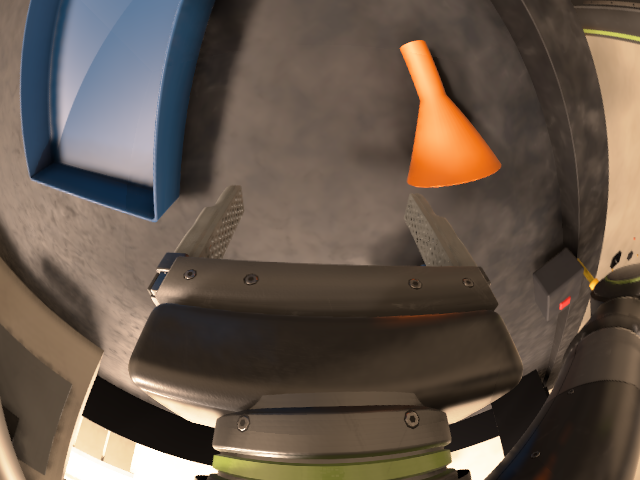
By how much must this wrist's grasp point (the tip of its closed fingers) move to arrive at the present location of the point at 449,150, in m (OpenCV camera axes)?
(0.101, -0.047, 0.013)

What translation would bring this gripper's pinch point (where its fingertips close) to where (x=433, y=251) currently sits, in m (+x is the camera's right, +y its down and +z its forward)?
(0.056, 0.032, -0.041)

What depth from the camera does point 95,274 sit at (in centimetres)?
38.2

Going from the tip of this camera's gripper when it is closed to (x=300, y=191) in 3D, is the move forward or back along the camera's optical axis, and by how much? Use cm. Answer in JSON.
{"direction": "forward", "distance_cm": 11.8}

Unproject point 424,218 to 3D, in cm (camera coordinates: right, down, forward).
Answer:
(6.0, -1.2, 13.4)

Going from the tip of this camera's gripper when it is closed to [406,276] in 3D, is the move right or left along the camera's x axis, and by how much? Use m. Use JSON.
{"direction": "right", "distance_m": 0.024}

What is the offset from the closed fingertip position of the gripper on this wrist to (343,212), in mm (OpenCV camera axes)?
(24, -7, 135)

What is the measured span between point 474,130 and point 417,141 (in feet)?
0.18

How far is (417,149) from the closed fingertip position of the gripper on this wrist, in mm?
108

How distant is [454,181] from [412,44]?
0.13 meters

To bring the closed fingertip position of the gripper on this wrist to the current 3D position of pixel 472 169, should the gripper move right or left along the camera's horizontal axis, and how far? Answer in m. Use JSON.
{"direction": "right", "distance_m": 0.118}

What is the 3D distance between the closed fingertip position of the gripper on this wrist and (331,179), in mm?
117

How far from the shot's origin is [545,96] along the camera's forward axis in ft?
0.56

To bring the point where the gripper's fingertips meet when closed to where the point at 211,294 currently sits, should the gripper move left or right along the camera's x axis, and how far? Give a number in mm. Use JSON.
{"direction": "left", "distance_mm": 35}

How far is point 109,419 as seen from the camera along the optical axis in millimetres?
908

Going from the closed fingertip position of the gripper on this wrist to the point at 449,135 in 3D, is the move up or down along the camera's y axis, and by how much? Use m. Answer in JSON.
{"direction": "up", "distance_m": 0.060}

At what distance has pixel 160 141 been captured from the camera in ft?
0.61

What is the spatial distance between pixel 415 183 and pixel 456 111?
0.08 meters

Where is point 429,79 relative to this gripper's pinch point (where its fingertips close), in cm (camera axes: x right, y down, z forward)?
(9.2, -11.4, 0.9)

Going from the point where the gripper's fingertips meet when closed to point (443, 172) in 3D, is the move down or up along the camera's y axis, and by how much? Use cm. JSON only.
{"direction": "up", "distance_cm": 2.9}
